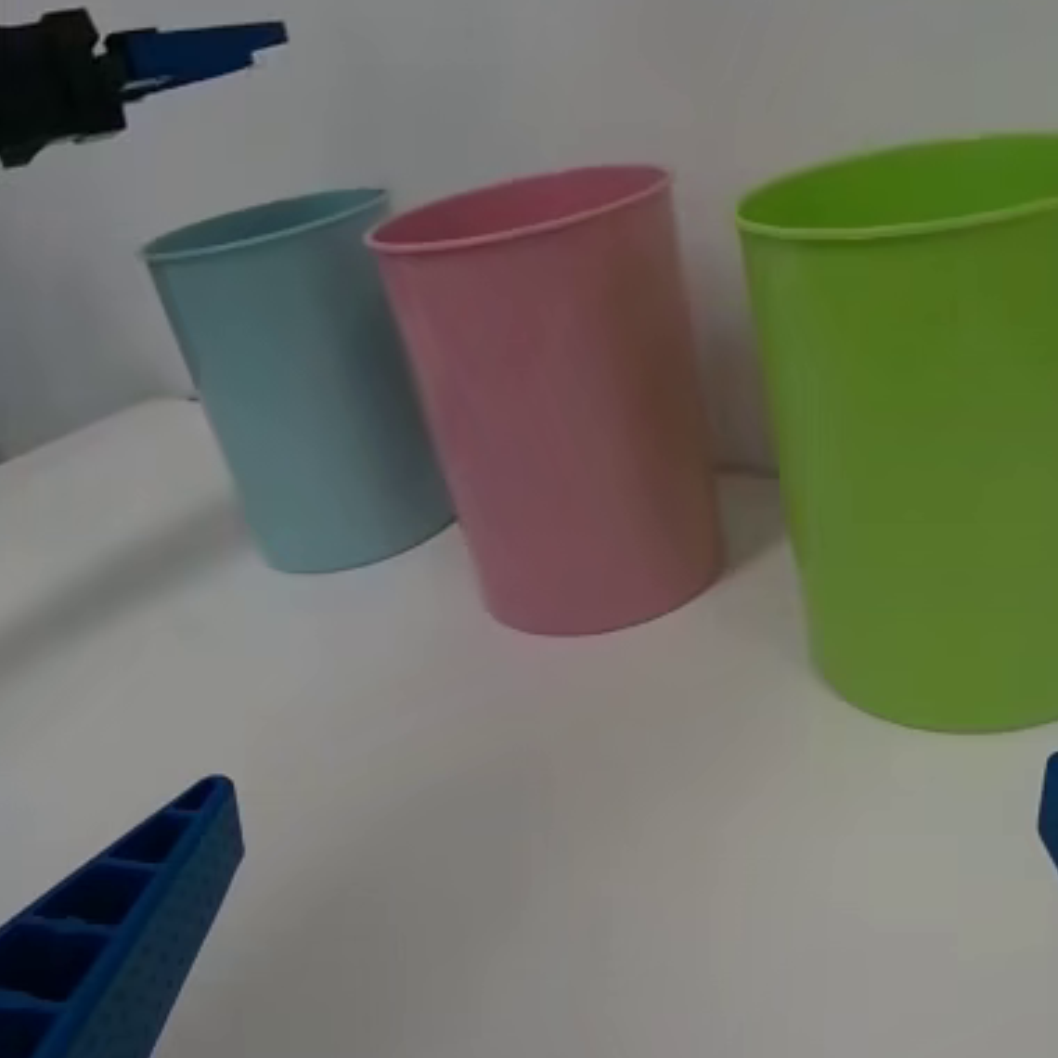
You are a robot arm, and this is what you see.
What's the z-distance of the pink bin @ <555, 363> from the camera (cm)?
50.7
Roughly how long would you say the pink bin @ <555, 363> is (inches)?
10.2
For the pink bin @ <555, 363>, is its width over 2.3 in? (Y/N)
Y
